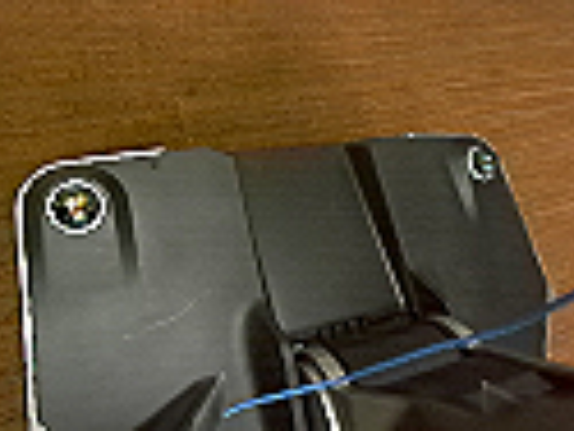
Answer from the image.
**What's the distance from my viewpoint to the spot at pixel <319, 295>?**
0.50 m

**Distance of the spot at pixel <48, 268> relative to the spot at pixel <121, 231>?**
0.07 m

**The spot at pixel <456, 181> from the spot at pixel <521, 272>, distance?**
0.16 m

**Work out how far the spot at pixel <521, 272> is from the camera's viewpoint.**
0.59 m

